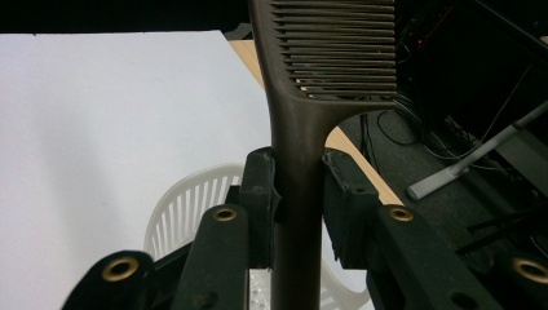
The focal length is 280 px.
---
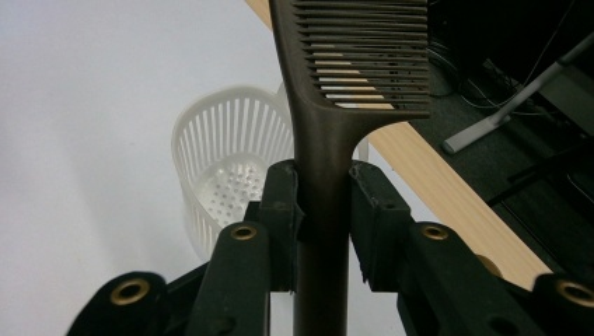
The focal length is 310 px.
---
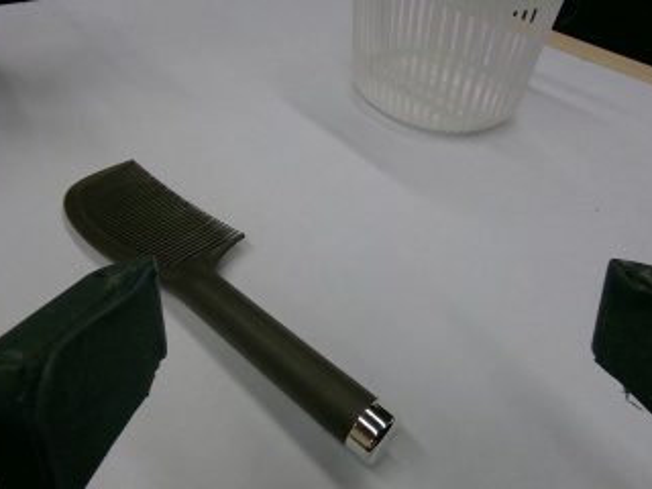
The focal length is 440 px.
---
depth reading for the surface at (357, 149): 28.3 cm
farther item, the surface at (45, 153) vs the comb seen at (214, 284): the surface at (45, 153)
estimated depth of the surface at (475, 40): 24.3 cm
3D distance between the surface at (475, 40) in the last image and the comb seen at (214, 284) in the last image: 19.2 cm
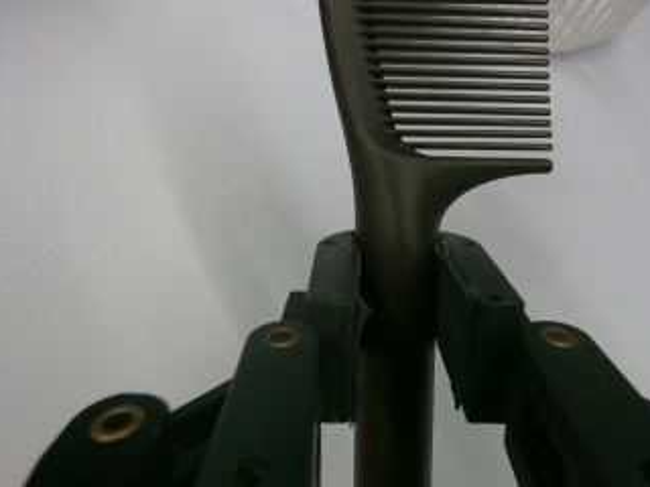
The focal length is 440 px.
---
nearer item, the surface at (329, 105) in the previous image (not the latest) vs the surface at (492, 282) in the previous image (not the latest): the surface at (492, 282) in the previous image (not the latest)
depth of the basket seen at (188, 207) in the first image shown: 19.4 cm
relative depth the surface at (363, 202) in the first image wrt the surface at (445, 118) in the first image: -124.8 cm
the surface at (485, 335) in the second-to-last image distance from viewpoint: 18.5 cm
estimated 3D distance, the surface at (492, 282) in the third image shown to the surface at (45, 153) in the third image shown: 27.2 cm
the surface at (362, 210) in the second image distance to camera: 8.3 cm
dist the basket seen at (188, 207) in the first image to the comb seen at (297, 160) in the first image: 12.8 cm
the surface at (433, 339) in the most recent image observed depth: 8.9 cm
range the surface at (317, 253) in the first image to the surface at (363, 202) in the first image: 3.3 cm
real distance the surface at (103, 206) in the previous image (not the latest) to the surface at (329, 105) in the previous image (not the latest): 17.0 cm
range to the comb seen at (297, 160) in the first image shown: 9.1 cm
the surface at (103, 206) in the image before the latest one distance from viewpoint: 23.3 cm
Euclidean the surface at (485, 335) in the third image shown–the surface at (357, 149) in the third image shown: 14.7 cm
